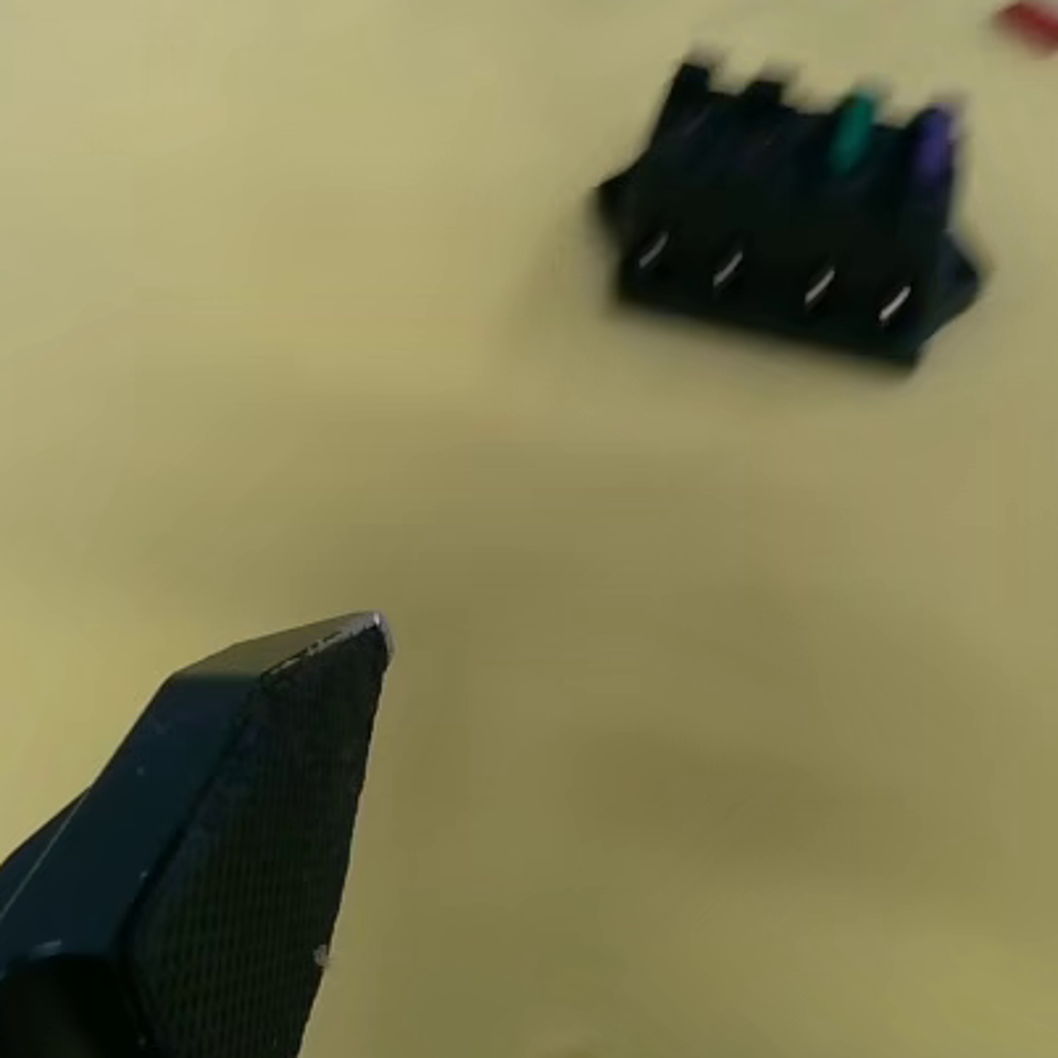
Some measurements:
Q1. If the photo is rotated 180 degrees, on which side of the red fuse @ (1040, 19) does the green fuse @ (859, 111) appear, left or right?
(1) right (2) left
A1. (1)

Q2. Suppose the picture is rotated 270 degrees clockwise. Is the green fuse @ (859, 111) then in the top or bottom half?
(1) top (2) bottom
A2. (1)

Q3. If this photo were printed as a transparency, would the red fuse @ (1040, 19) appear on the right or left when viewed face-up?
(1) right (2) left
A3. (1)

